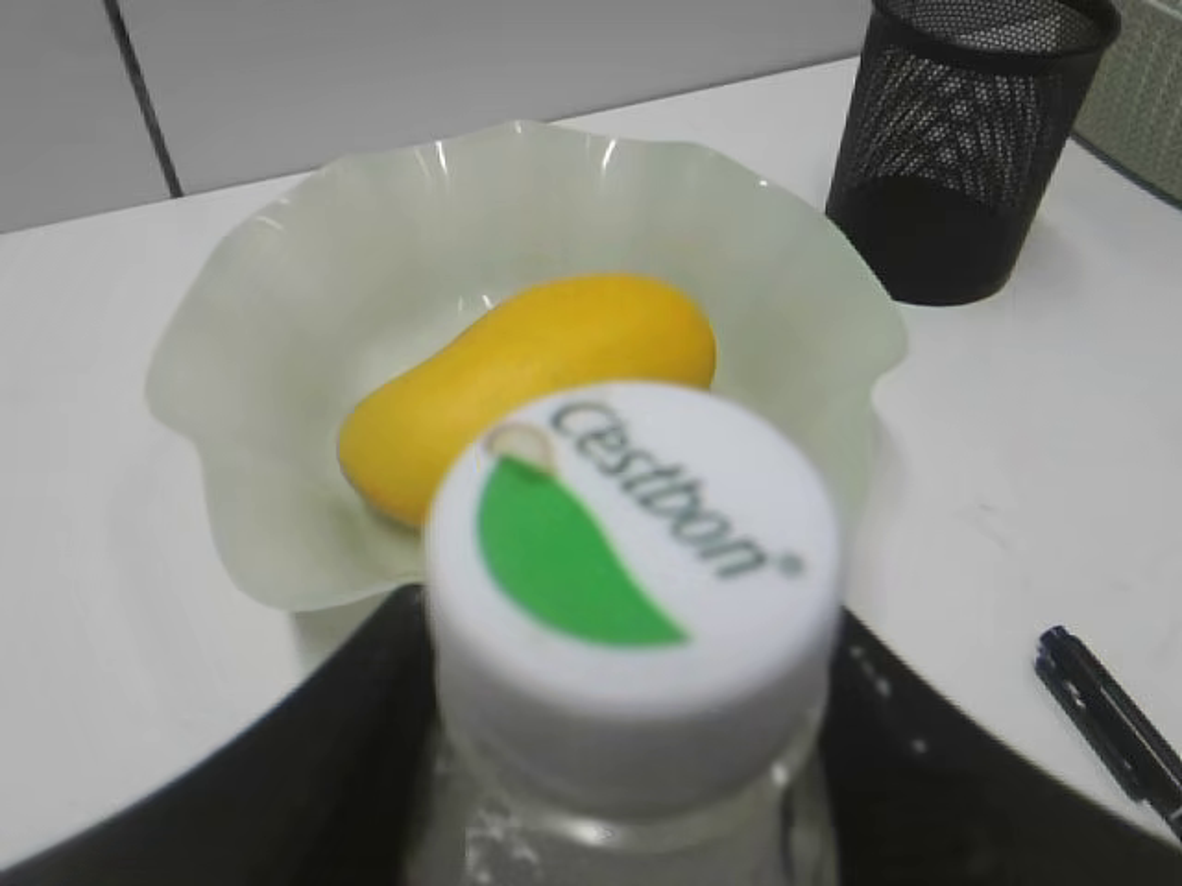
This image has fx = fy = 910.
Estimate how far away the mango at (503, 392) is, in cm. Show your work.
Physical size: about 11.6 cm
Endpoints: (344, 470), (691, 301)
Size in pixels = sqrt((691 - 344)^2 + (470 - 301)^2) = 386 px
Distance = focal length * physical size / size in pixels = 910 * 11.6 / 386 = 27.3 cm
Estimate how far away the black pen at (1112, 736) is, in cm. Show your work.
Physical size: about 1.4 cm
Endpoints: (1096, 749), (1141, 713)
Size in pixels = sqrt((1141 - 1096)^2 + (749 - 713)^2) = 58 px
Distance = focal length * physical size / size in pixels = 910 * 1.4 / 58 = 22.0 cm
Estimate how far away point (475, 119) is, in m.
0.439
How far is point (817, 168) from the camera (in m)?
0.420
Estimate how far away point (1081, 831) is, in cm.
6.7
